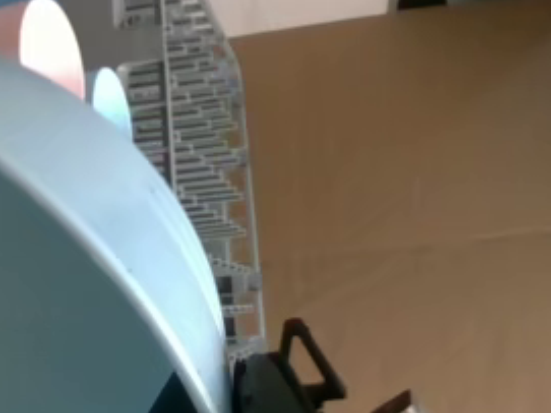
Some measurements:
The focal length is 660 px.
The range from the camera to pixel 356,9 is 45.6 inches.
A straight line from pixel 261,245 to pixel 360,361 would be 9.8 inches long.
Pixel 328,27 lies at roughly 47.3 inches from the camera.
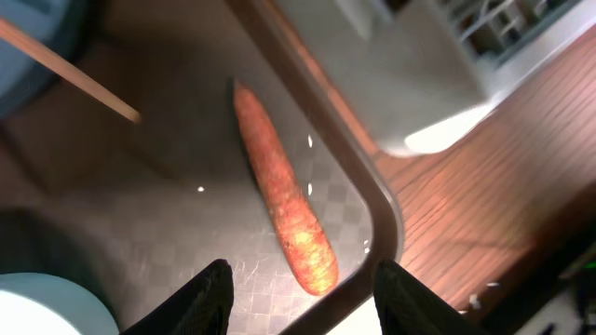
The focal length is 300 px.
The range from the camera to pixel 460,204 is 8.4 inches.
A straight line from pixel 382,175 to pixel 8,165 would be 8.6 inches long.
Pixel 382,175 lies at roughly 8.0 inches from the camera.
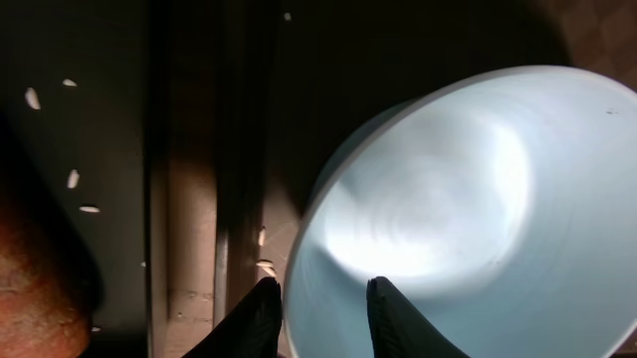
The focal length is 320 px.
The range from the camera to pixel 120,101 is 4.0 inches.
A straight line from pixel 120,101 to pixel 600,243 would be 6.6 inches long.
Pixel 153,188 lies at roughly 4.4 inches from the camera.
